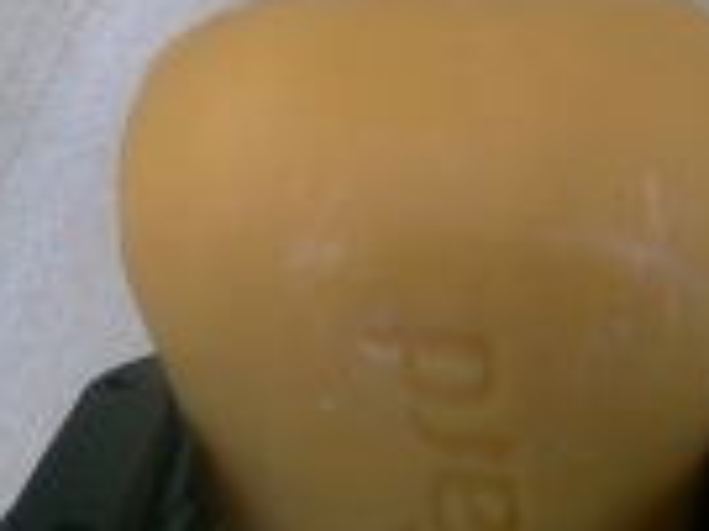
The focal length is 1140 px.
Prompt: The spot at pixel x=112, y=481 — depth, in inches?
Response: 3.0 in

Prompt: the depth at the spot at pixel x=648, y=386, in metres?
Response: 0.075 m

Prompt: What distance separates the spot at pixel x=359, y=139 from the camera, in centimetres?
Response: 7.3 cm

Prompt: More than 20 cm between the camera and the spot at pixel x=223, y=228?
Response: no

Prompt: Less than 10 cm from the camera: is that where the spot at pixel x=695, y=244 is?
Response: yes

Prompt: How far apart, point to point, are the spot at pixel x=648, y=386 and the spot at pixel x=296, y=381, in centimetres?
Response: 2.3 cm

